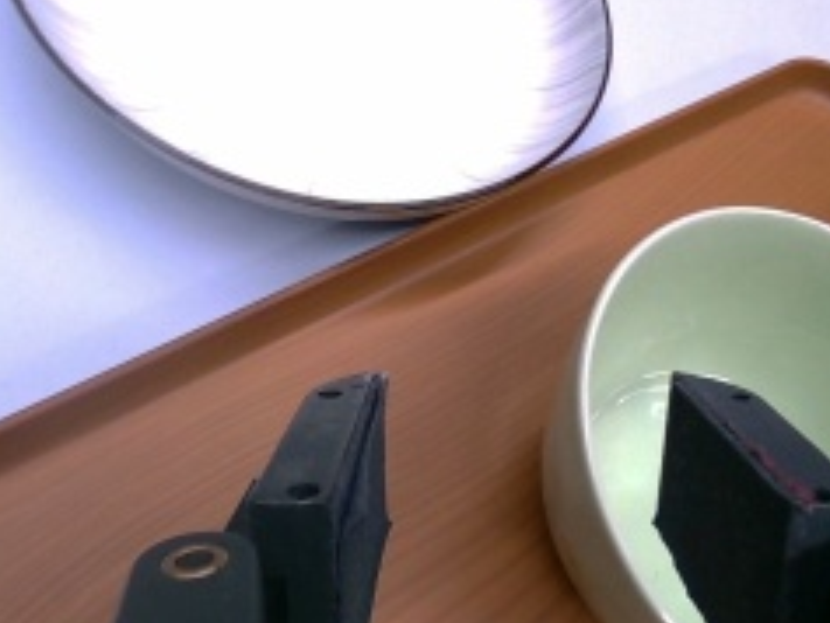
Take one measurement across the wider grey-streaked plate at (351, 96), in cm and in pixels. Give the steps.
Real size ~ 14.7 cm
Edge pixels: (99, 99), (597, 99)
Size in pixels = 597 - 99 = 498 px
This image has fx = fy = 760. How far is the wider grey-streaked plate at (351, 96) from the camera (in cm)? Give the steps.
Distance = focal length * real size / size in pixels = 760 * 14.7 / 498 = 22.4 cm
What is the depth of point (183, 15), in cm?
23.2
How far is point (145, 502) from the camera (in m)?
0.183
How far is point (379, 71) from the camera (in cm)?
24.9
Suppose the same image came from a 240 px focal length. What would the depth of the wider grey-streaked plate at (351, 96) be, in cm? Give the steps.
Distance = focal length * real size / size in pixels = 240 * 14.7 / 498 = 7.1 cm
